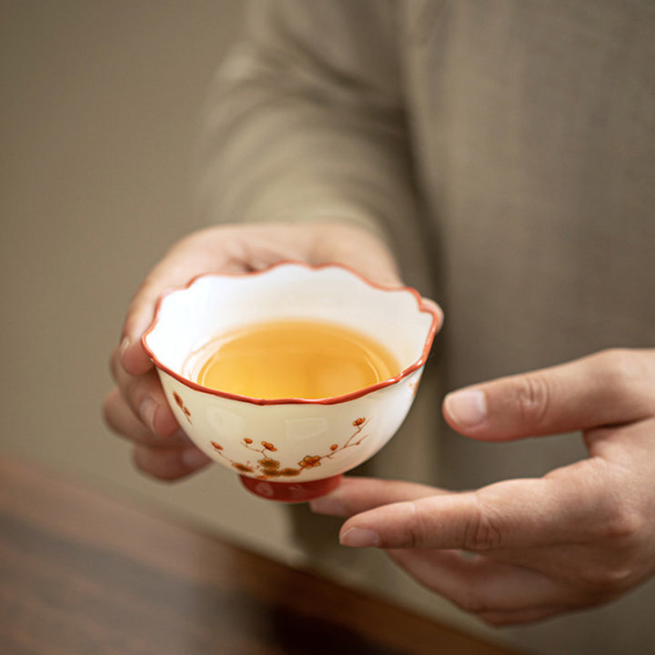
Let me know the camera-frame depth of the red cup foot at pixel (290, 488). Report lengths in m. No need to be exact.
0.31 m
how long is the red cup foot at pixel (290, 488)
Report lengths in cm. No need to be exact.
3 cm
